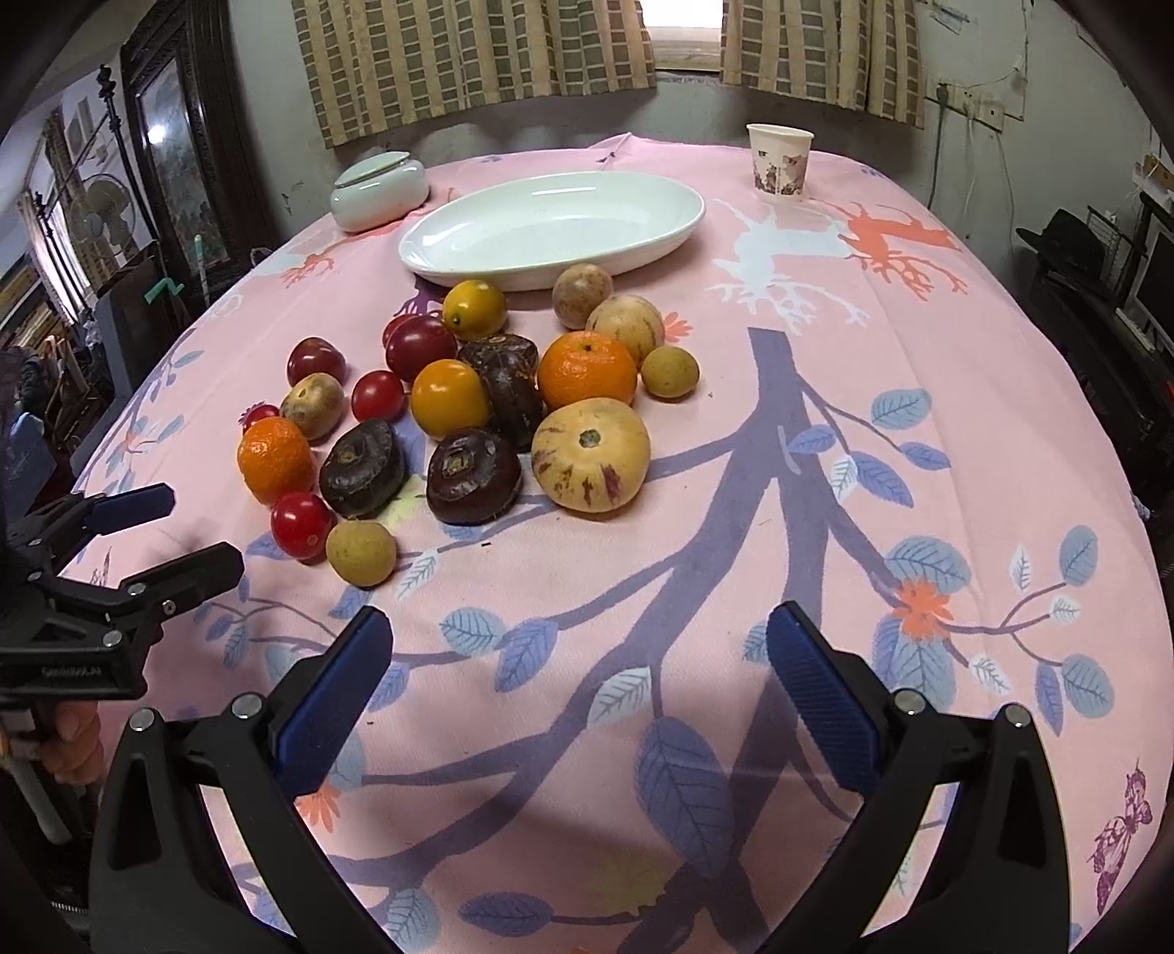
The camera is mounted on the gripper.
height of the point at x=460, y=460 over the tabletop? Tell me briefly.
It's 0.016 m up.
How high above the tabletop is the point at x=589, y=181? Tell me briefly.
Its height is 0.026 m.
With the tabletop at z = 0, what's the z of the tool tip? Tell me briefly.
The tips are 0.025 m up.
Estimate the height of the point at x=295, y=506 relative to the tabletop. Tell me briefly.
Its height is 0.022 m.
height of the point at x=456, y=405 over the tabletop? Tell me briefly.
Its height is 0.022 m.
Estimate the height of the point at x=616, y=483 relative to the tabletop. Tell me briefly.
Its height is 0.019 m.
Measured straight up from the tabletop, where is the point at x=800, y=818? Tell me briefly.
It's 0.000 m up.
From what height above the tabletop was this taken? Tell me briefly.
The camera is at 0.148 m.
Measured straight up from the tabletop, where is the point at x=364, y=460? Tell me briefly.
Its height is 0.018 m.
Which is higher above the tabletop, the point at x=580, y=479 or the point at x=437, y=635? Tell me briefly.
The point at x=580, y=479 is higher.
